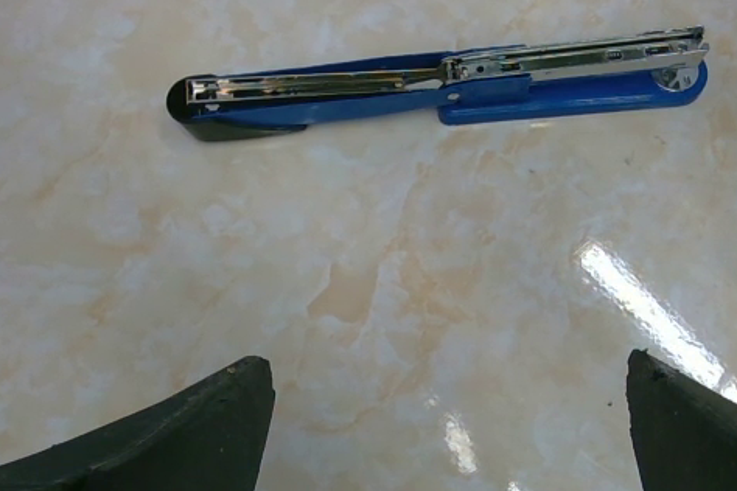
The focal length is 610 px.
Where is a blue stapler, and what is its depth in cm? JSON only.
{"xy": [649, 70], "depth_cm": 32.8}
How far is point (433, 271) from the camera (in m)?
0.316
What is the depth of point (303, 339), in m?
0.305
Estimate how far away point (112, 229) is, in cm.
31.4
